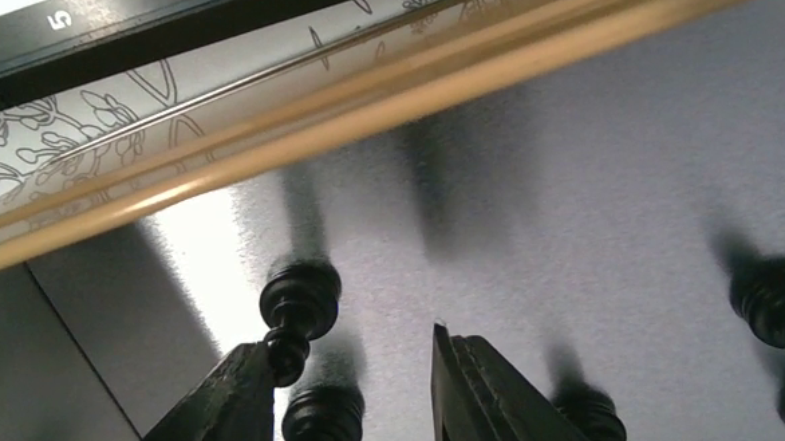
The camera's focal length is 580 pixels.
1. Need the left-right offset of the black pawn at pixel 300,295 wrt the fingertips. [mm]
Left: 13 millimetres.
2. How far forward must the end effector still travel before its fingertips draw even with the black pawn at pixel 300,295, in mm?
20 millimetres.
